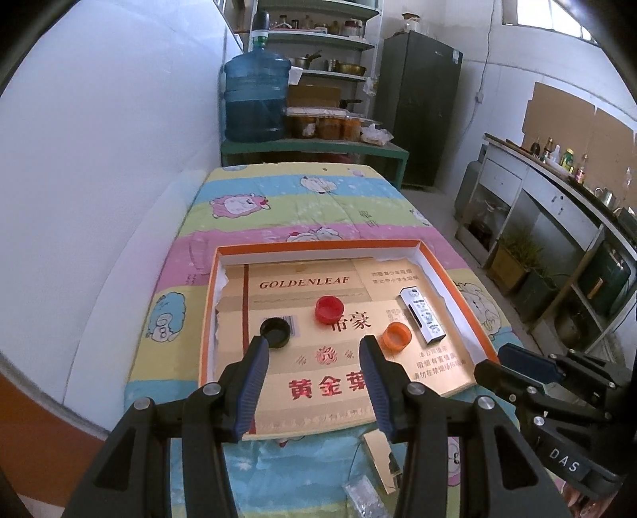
Loading items starting from the right side of the image, is the orange cap at column 396, row 336 loaded after or before the black cap at column 275, row 331? Before
Is a left pan the correct fix for the dark cabinet at column 417, row 108 being off-centre? No
Suppose a detector swapped the horizontal pixel positions of the black cap at column 275, row 331 and the orange cap at column 396, row 336, with x growing rightward. Would the x-value it gives the orange cap at column 396, row 336 be too large or too small? Too small
